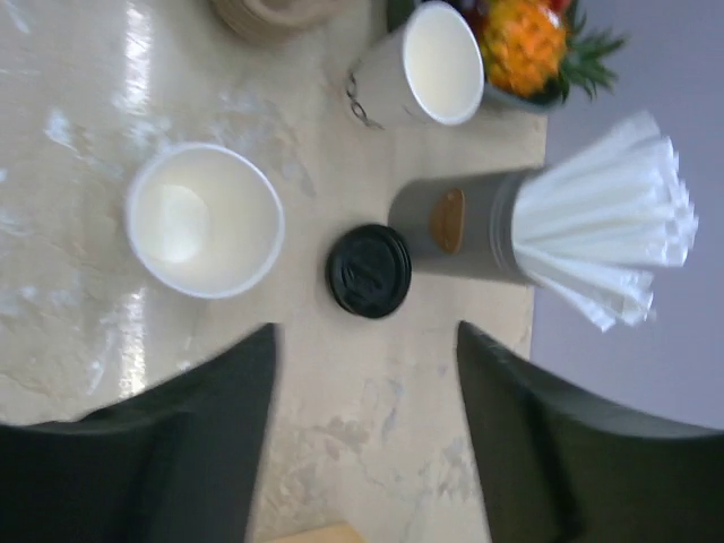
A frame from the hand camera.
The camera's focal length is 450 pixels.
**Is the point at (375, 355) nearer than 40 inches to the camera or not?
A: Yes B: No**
A

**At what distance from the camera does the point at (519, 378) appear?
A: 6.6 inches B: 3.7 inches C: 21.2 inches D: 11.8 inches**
B

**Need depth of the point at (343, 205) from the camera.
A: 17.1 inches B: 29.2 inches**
A

